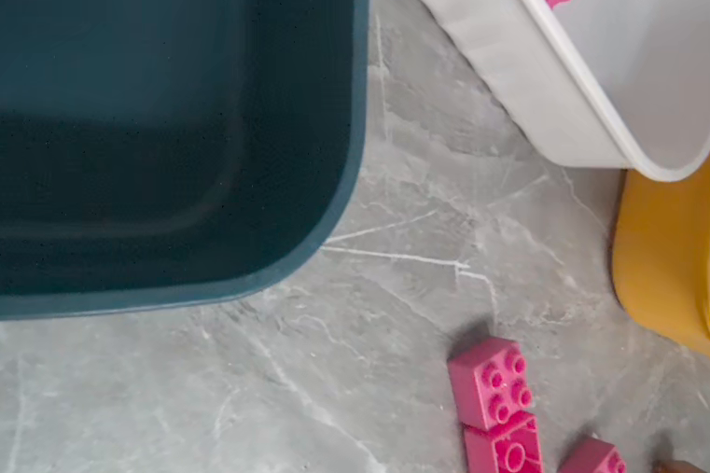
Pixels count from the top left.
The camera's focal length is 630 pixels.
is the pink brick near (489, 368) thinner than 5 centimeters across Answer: Yes
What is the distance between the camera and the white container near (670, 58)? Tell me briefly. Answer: About 33.8 centimeters.
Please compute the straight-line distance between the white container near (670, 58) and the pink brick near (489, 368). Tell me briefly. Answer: 19.1 centimeters
